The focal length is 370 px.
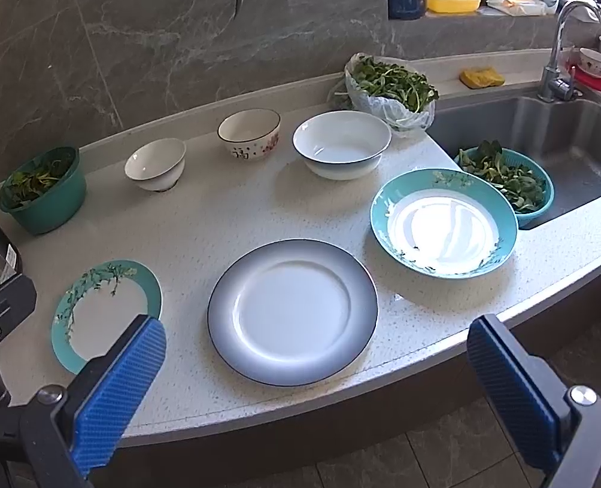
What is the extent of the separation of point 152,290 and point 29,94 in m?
0.504

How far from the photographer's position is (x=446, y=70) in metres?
0.748

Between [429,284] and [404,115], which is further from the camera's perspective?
[404,115]

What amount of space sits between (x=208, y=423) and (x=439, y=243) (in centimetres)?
37.9

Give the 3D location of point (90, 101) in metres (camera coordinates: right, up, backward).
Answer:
(-0.425, 0.275, -0.610)

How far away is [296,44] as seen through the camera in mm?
642

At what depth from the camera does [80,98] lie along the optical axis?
598 mm

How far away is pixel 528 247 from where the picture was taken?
1.529ft

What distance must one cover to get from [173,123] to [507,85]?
2.585ft

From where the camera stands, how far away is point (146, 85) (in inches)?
24.60

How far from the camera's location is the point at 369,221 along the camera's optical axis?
0.527 m

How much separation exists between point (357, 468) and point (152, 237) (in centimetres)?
88.4

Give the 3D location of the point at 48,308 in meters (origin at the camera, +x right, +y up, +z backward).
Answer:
(-0.405, -0.112, -0.485)

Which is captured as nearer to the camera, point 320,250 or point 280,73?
point 320,250

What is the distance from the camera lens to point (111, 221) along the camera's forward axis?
1.955 ft

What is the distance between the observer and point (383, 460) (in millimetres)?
952

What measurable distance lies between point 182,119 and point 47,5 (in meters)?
0.377

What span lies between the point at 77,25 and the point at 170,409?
650 mm

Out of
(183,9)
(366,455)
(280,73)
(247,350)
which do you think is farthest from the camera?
(366,455)

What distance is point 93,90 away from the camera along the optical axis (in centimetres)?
59.6

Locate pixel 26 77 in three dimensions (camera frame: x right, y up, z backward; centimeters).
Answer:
(-55.3, 31.2, -52.2)

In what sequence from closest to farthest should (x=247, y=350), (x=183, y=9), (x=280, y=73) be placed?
(x=247, y=350) < (x=183, y=9) < (x=280, y=73)
